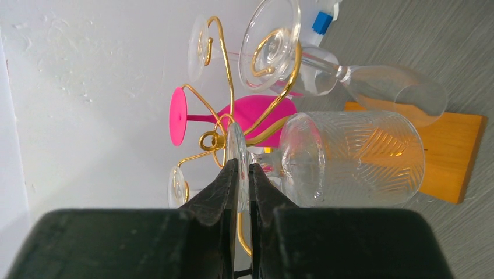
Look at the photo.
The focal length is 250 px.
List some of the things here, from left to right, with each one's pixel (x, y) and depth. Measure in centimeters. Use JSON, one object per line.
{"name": "pink wine glass", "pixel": [248, 108], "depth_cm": 34.8}
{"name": "blue plastic block", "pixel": [323, 21], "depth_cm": 56.2}
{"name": "orange wooden board", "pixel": [451, 144], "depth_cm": 33.8}

